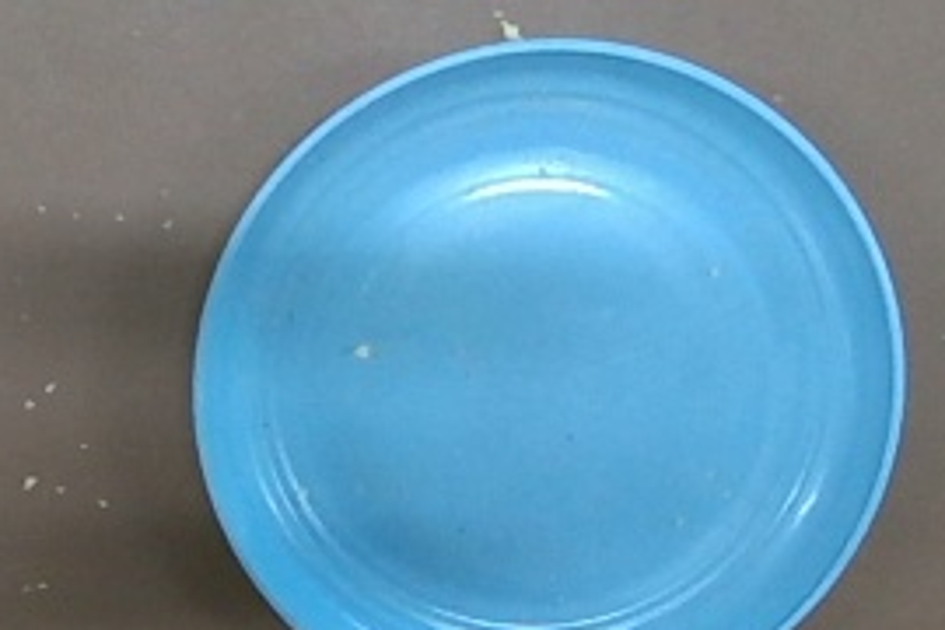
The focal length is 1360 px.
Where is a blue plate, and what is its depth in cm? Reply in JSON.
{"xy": [551, 348], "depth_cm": 39.7}
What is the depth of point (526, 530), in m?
0.41
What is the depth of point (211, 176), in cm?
39.4
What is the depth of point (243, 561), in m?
0.39
